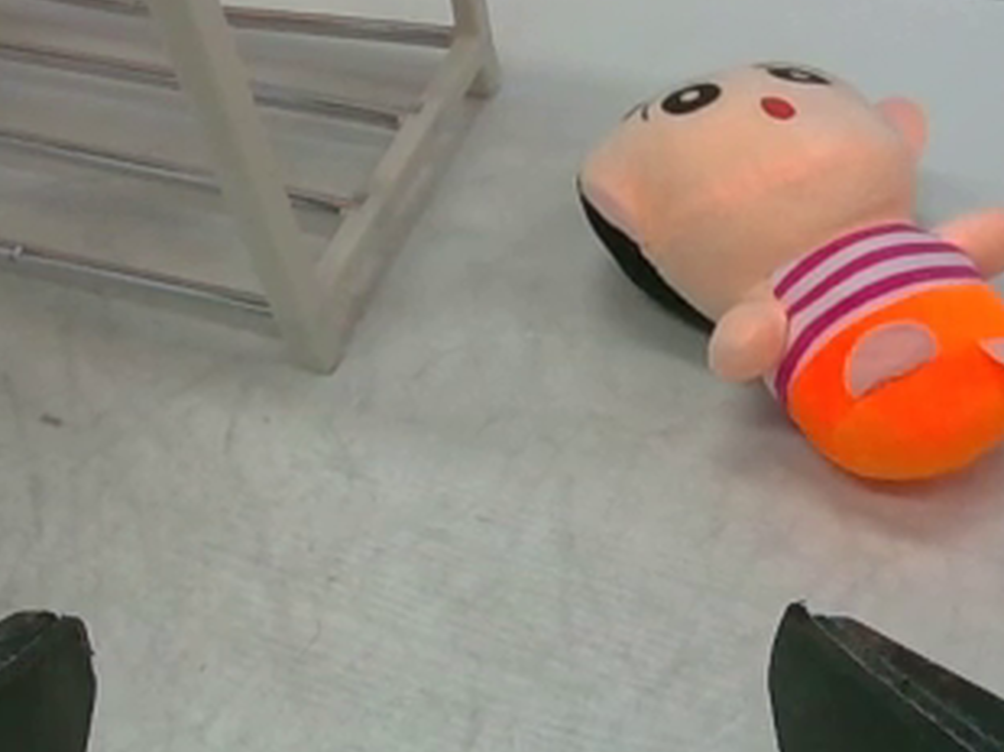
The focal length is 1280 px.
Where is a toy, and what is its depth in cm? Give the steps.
Pixel: (749, 192)
Opposite edges: (679, 88), (1000, 439)
Apparent size = √((1000 - 679)² + (439 - 88)²) = 476 px
Actual size ≈ 16.2 cm
Depth = focal length · actual size / apparent size = 1280 · 16.2 / 476 = 43.6 cm
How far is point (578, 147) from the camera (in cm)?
56.7
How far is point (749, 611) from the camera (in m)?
0.425
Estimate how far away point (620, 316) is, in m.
0.507
